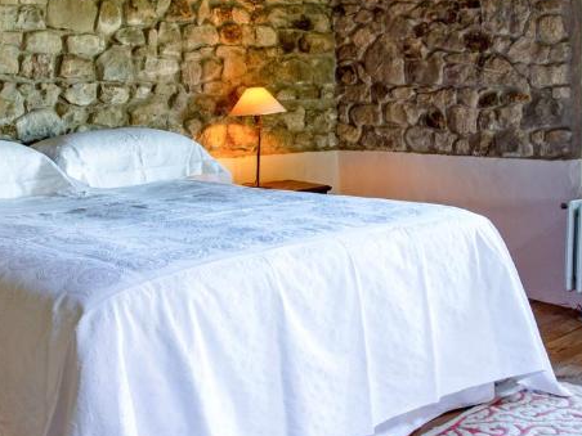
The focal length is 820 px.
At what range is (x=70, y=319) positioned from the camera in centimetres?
197

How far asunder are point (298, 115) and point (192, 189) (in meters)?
1.64

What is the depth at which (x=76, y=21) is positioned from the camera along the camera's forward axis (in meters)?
4.23

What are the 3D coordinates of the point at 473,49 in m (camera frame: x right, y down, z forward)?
(1.06, -0.99, 4.76)

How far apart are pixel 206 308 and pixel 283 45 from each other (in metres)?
3.36

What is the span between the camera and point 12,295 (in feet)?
7.22

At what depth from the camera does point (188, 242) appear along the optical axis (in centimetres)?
256

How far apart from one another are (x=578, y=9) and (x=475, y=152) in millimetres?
1002

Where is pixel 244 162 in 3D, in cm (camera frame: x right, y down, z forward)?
(-29, -35, 510)

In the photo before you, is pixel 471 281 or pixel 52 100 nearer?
pixel 471 281

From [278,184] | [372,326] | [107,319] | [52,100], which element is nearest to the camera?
[107,319]

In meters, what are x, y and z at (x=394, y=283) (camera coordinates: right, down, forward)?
(0.34, 0.22, 2.75)

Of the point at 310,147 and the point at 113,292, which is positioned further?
the point at 310,147

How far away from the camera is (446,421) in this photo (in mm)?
3065

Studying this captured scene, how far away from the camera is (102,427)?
1.88 m

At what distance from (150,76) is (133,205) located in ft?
4.54

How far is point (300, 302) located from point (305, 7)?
11.0 feet

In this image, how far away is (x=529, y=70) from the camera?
4.53 meters

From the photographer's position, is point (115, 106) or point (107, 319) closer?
point (107, 319)

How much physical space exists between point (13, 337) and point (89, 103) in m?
2.40

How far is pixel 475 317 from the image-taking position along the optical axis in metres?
3.07

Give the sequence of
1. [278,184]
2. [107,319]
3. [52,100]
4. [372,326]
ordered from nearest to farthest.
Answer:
[107,319] < [372,326] < [52,100] < [278,184]

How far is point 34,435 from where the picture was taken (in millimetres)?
2104
